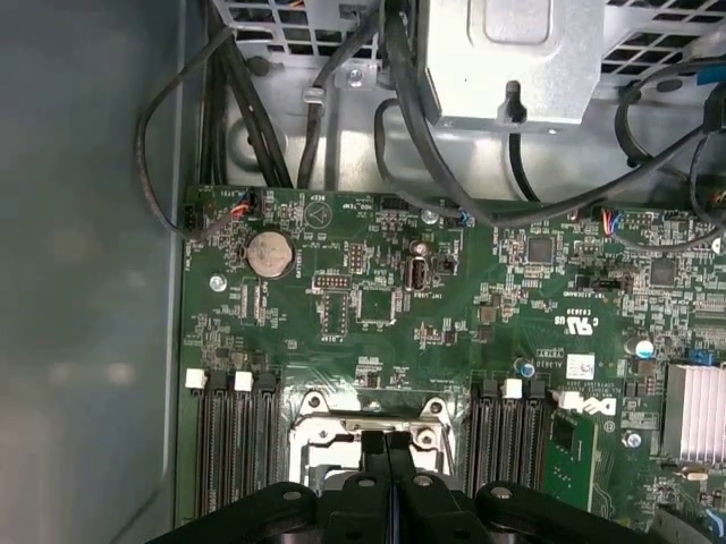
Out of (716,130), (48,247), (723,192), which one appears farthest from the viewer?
(723,192)

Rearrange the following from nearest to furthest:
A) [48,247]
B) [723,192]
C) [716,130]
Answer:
[48,247] → [716,130] → [723,192]

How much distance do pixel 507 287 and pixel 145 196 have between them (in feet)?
0.511

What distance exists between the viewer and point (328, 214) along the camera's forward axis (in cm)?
20.4

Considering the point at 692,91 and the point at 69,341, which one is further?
the point at 692,91

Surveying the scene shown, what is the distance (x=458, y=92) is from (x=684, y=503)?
0.220 metres

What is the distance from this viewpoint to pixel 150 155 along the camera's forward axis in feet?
0.562

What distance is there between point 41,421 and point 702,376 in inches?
9.86

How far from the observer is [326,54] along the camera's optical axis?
8.10 inches

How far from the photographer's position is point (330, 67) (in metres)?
0.205

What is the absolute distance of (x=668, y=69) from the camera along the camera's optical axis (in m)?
0.191

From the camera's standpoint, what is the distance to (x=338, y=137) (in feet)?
0.713

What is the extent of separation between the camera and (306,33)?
0.612 ft

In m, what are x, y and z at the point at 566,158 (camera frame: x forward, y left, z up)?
(0.218, -0.100, 0.058)

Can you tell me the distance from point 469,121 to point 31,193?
114 mm

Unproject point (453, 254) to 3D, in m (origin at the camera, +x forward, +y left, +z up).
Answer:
(0.206, -0.042, 0.010)

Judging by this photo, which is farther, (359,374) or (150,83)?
(359,374)

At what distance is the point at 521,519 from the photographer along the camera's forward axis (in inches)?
3.95

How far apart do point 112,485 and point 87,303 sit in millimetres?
69

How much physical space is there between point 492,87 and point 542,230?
10.1 cm

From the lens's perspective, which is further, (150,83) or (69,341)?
(150,83)

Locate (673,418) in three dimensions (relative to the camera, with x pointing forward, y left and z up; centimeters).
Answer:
(20.2, -14.2, -6.4)

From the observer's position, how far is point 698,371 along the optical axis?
199 millimetres
